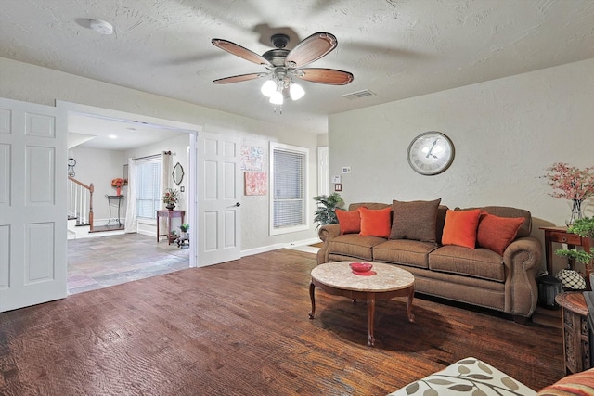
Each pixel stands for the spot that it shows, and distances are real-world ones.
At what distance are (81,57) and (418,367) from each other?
4008 mm

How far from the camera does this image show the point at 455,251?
2.85 m

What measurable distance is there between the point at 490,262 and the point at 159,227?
675cm

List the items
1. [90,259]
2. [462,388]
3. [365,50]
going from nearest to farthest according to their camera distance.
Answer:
[462,388], [365,50], [90,259]

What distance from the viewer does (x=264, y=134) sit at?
5539mm

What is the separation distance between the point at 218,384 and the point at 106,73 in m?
3.41

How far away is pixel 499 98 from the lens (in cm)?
344

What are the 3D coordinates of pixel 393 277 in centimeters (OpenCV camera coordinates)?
(83, 68, 241)

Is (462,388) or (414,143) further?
(414,143)

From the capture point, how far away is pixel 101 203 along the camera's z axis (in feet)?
29.2

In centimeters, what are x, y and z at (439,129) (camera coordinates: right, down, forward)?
(198, -95, 390)

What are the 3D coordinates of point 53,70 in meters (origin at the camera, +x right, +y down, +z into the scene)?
(-2.70, -1.41, 3.11)

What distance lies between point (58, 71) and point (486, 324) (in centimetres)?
507

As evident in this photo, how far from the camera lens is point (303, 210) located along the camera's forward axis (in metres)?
6.64

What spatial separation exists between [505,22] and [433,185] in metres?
2.10

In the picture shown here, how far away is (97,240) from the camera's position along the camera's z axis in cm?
695

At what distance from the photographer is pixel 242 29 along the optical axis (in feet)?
7.75

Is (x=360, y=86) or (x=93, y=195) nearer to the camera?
(x=360, y=86)

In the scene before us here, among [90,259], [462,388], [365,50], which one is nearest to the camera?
[462,388]

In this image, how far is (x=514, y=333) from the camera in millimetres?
2305

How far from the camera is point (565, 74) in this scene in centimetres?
306

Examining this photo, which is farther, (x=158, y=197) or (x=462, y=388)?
(x=158, y=197)

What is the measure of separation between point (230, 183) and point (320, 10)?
3242 millimetres
